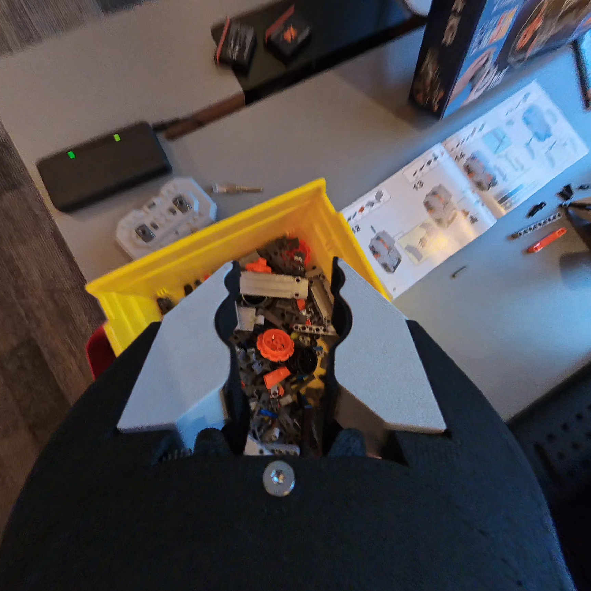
**Question:** Which is the more distant of the point at <253, 123> and the point at <248, 215>?
**Answer:** point at <253, 123>

**Question:** Find the depth of the point at <119, 338>. Use inches. Round it. Leave out the unit.
**Answer:** 8

**Question:** Based on this photo, what's the distance between the point at <253, 123> and the point at <464, 343>? Use inches. Round it. Leave out the unit.
**Answer:** 15

**Question:** Straight-line distance, the point at <557, 19> to the point at <562, 479>? Use inches. Round it. Leave out the unit.
**Answer:** 21

